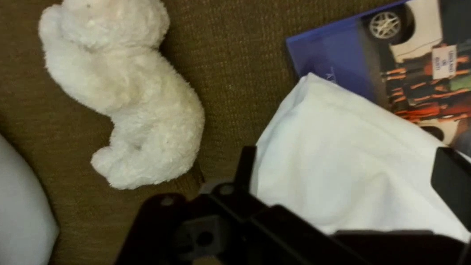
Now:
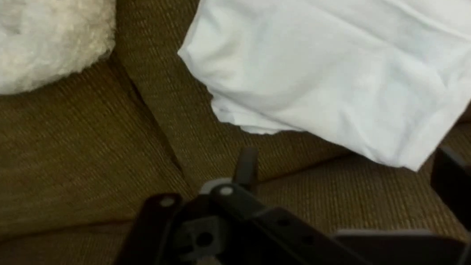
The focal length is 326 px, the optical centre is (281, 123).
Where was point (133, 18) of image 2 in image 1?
[212, 138]
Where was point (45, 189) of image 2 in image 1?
[120, 241]
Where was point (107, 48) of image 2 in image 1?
[190, 166]
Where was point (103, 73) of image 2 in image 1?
hidden
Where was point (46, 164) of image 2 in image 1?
[126, 224]
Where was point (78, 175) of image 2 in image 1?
hidden
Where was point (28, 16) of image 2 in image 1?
[146, 149]
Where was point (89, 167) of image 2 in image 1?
hidden
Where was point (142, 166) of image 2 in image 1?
hidden
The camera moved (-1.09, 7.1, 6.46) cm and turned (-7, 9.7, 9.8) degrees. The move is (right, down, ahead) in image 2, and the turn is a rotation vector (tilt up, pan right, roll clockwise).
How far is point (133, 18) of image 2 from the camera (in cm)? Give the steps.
Same point in image 1: (212, 138)
Lens distortion: small
Without the rotation = (212, 138) rotated by (7, -9.7, -9.8) degrees = (152, 115)
Shift in y = 115 - 18 = 97 px
Pixels from centre = 115 - 123 = -8 px
Depth = (focal length * move down - pixels from centre * move ahead) / shift = (326 * 7.1 - (-8) * 6.46) / 97 = (2314.6 - (-51.68)) / 97 = 2366.28 / 97 = 24.4 cm
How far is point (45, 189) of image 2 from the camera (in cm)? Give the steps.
Same point in image 1: (120, 241)
Lens distortion: small
Without the rotation = (120, 241) rotated by (7, -9.7, -9.8) degrees = (75, 238)
Shift in y = 238 - 189 = 49 px
Pixels from centre = 238 - 123 = 115 px
Depth = (focal length * move down - pixels from centre * move ahead) / shift = (326 * 7.1 - 115 * 6.46) / 49 = (2314.6 - 742.9) / 49 = 1571.7 / 49 = 32.1 cm
